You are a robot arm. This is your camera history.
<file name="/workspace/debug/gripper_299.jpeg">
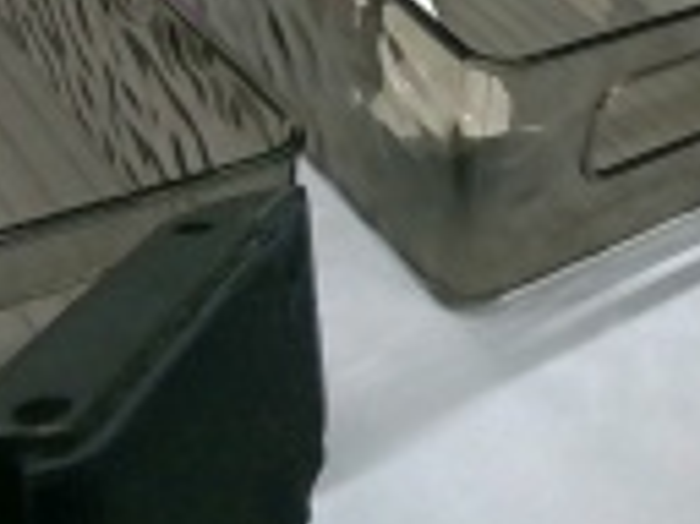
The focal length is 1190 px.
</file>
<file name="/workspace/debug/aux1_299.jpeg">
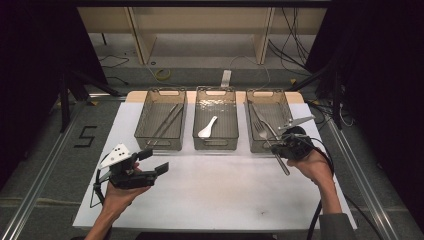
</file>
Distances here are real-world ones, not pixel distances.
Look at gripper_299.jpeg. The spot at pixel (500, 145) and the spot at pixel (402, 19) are 0.037 m apart.
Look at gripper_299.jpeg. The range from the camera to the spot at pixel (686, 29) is 0.275 m.
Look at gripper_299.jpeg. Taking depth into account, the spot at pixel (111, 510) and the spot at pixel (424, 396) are 0.218 m apart.
